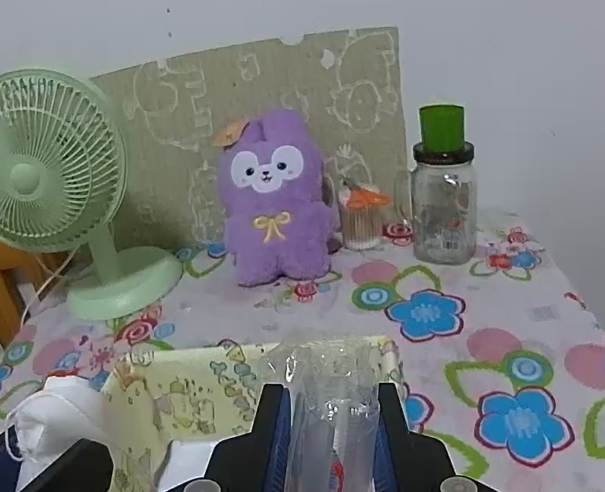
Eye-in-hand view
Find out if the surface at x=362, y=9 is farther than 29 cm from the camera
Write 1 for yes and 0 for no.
1

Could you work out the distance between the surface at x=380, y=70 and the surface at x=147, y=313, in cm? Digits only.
44.1

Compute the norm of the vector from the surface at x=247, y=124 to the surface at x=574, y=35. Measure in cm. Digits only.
49.0

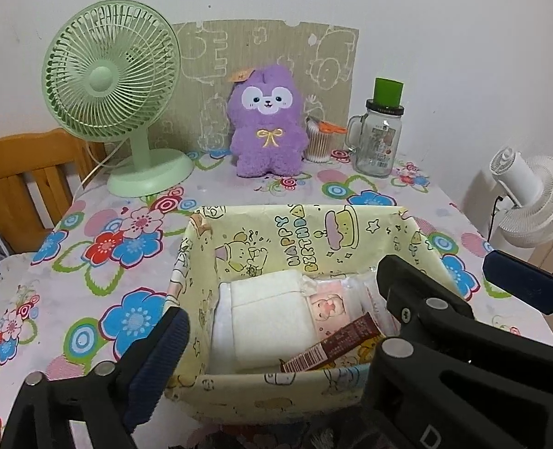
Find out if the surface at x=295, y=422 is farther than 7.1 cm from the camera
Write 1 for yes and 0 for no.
1

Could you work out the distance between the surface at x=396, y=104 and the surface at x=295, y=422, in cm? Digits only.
49.9

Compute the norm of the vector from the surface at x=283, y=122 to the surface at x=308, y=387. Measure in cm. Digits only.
43.7

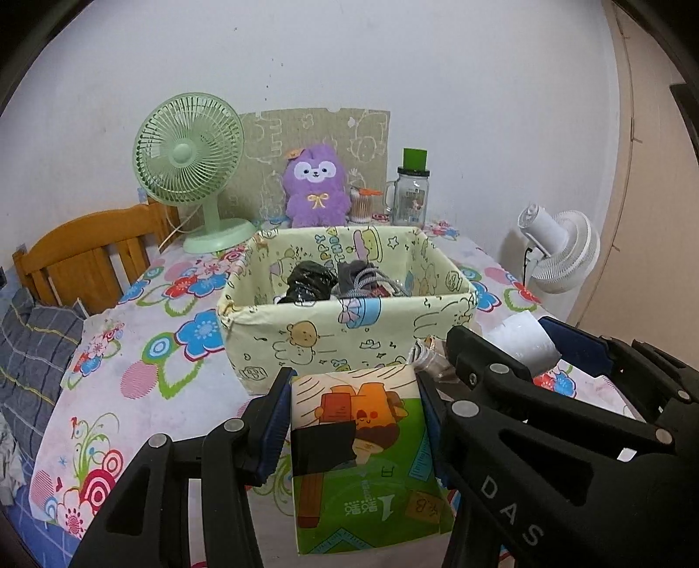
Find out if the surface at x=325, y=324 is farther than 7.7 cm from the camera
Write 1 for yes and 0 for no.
1

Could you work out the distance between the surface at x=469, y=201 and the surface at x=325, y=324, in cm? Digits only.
72.8

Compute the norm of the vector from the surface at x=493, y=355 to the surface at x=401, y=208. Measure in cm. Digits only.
53.6

